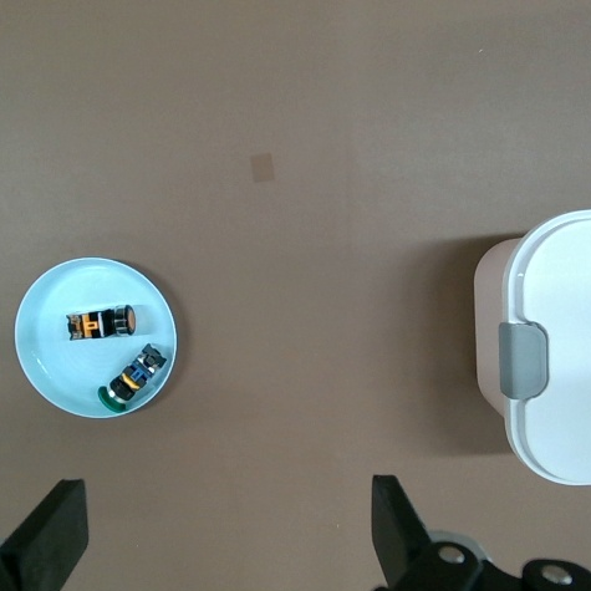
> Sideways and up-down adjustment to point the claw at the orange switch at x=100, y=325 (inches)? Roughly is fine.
Left 7 inches and up 0 inches
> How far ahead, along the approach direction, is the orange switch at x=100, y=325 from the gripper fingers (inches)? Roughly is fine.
Approximately 14 inches
